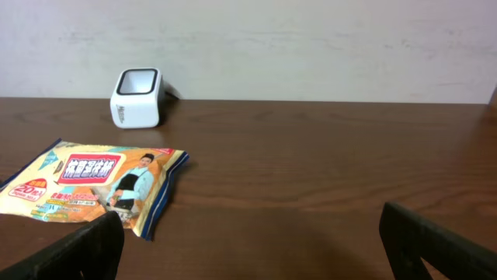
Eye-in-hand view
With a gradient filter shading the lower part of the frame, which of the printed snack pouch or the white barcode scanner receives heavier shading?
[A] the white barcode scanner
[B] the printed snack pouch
[B] the printed snack pouch
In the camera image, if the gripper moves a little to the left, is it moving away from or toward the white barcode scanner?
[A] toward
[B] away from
[A] toward
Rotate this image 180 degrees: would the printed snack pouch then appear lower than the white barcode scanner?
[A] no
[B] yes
[A] no
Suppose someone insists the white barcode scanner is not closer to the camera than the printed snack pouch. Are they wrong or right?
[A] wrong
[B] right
[B] right
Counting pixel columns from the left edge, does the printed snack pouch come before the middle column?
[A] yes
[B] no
[A] yes
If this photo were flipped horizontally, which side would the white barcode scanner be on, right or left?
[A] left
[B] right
[B] right
